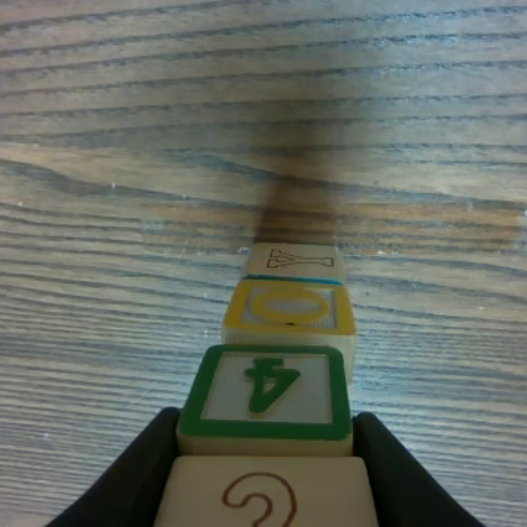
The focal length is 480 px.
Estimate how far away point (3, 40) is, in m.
0.146
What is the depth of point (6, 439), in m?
0.197
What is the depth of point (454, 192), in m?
0.150
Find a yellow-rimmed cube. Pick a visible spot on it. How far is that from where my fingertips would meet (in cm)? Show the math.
Where the fingertips would meet: at (281, 435), depth ≈ 9.5 cm
Yellow-rimmed cube: at (284, 314), depth ≈ 11.6 cm
Forward = object depth - fingertip depth = 11.6 - 9.5 = 2.1 cm
Right of the fingertips ≈ 0.1 cm
Down from the fingertips ≈ -2.2 cm
Distance = √(forward² + right² + down²) = √(2.1² + 0.1² + (-2.2)²) = 3.0 cm
